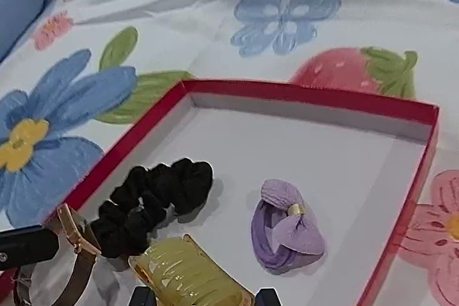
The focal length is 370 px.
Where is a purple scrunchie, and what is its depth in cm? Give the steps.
Position in the image: (279, 221)
Edge pixels: (261, 192), (298, 265)
Apparent size = √((298 − 261)² + (265 − 192)²) = 82 px
Real size ≈ 4.4 cm
Distance = focal length × real size ÷ apparent size = 370 × 4.4 ÷ 82 = 19.9 cm
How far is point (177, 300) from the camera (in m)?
0.13
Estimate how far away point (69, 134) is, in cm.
34.1
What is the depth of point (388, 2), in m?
0.26
